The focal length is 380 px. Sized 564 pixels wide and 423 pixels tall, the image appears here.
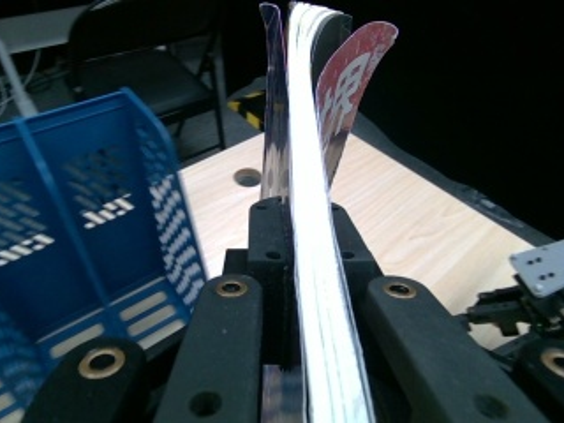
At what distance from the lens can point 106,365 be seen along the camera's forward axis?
6.0 centimetres

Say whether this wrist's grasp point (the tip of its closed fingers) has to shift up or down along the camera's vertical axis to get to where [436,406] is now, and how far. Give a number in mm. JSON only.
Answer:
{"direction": "down", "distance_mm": 18}

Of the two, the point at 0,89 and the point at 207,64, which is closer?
the point at 207,64

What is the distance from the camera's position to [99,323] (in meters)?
0.444

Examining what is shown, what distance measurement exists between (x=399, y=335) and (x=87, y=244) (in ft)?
1.305

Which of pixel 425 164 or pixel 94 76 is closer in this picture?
pixel 94 76

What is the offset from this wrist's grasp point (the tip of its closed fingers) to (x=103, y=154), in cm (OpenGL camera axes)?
(-16.5, 5.9, -22.3)

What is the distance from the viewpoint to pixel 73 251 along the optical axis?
0.380m

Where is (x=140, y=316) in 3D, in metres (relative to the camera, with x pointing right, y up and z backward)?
(-0.174, -0.128, -0.458)

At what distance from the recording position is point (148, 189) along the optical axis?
37.6 cm

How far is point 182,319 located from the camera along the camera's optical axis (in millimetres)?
462

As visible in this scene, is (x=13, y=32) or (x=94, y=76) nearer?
(x=94, y=76)

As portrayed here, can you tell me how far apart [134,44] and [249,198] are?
0.704 meters

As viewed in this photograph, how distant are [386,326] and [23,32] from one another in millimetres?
2428

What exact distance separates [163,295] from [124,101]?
0.259m

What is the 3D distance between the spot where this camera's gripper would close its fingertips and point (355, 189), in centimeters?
56.0

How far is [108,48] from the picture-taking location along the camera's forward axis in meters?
0.993

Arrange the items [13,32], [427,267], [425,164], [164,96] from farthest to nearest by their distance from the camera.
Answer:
[13,32] > [425,164] > [164,96] > [427,267]

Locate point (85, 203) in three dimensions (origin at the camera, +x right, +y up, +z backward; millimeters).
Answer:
(-189, 8, -357)

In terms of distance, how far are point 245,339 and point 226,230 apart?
20.38 inches

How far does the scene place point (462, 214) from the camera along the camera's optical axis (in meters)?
0.641

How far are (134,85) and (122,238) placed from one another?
0.978 meters

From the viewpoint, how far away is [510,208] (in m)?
1.441

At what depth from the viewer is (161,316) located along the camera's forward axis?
0.462m

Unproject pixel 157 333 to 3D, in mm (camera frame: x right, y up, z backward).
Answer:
(-147, -145, -446)

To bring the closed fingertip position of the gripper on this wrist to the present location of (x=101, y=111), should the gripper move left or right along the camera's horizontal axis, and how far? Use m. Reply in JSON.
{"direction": "left", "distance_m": 0.155}

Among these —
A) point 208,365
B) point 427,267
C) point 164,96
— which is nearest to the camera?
point 208,365
